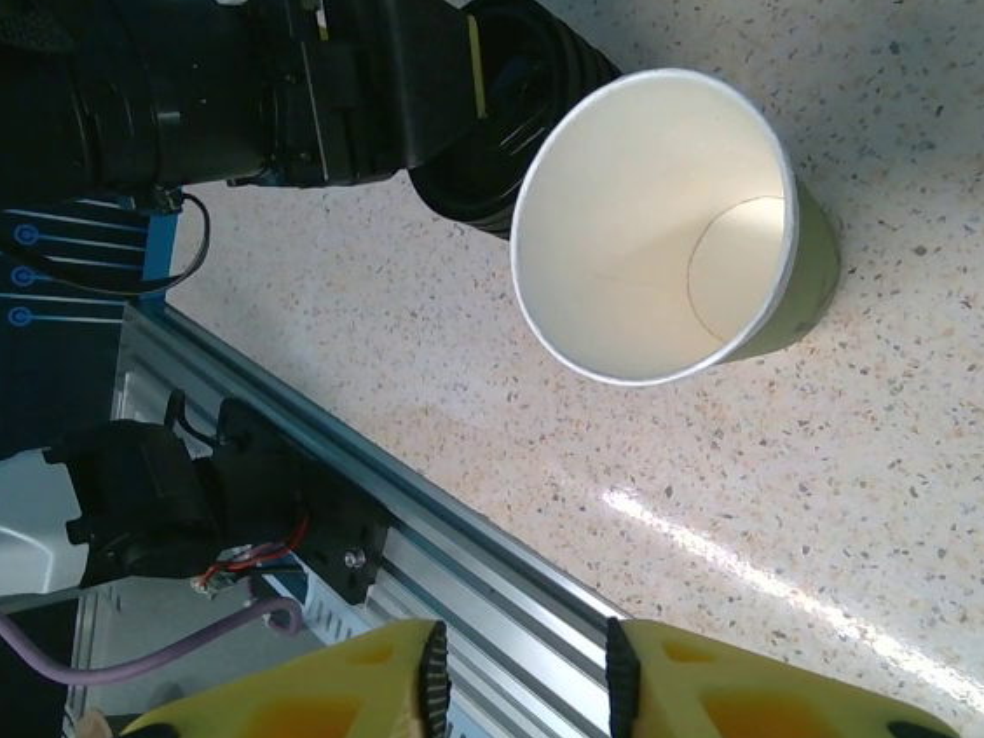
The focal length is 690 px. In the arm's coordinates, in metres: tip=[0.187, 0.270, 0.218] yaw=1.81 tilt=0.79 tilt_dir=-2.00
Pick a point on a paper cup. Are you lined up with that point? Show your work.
Paper cup: pixel (674, 252)
Going straight down, the gripper lands at: (869, 486)
Error right in the image: about -0.069 m
Error up in the image: about 0.094 m
Image right, in the arm's axes = (cos(yaw), sin(yaw)) = (cos(1.81), sin(1.81)) = (-0.237, 0.972)
Image up, in the arm's axes = (-sin(yaw), cos(yaw)) = (-0.972, -0.237)
Move = error right * image right + error up * image up = -0.069 * (-0.237, 0.972) + 0.094 * (-0.972, -0.237) = (-0.075, -0.089) m
Target = tip + move = (0.187, 0.270) + (-0.075, -0.089) = (0.112, 0.181) m
Distance to move = sqrt((-0.075)^2 + (-0.089)^2) = 0.116 m
Lined up (within 0.02 m)? 0.116 >= 0.02, so no
